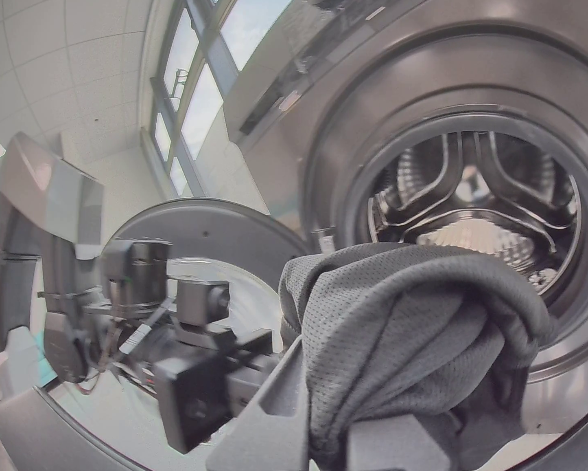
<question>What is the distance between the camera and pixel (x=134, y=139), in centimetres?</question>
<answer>roughly 321.1 cm</answer>
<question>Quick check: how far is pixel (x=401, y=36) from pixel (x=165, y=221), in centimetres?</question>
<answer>roughly 35.1 cm</answer>
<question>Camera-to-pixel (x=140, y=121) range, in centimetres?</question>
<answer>roughly 288.7 cm</answer>
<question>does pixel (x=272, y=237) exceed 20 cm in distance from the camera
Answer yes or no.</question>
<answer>yes</answer>
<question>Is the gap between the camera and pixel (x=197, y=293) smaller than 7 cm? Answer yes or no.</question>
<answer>no</answer>
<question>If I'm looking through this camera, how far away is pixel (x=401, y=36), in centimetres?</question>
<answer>roughly 12.2 cm</answer>
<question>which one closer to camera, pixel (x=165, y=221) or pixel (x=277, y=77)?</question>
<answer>pixel (x=277, y=77)</answer>
